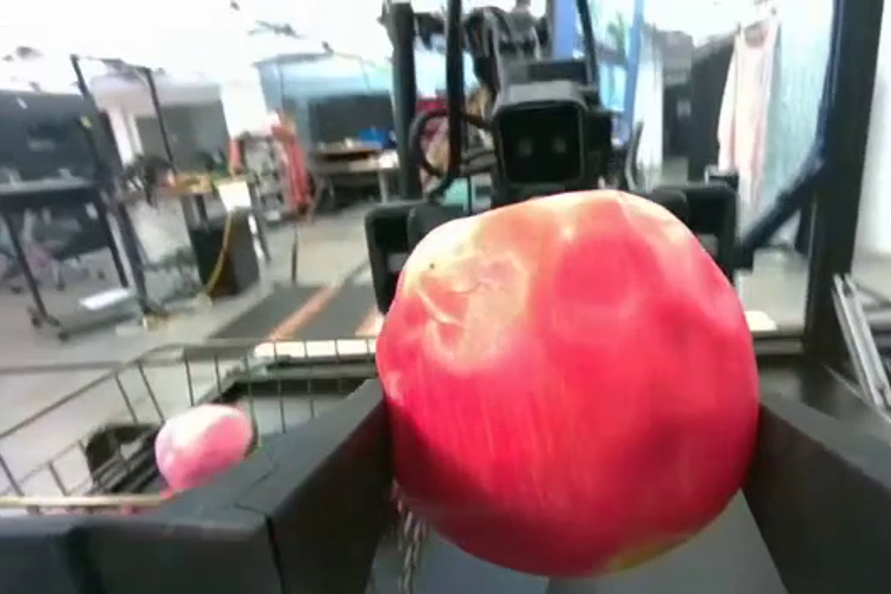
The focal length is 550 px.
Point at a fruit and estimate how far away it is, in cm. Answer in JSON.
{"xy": [565, 354], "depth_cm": 8.3}
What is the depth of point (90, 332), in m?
3.286
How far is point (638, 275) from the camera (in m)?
0.086
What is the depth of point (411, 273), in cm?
9.9
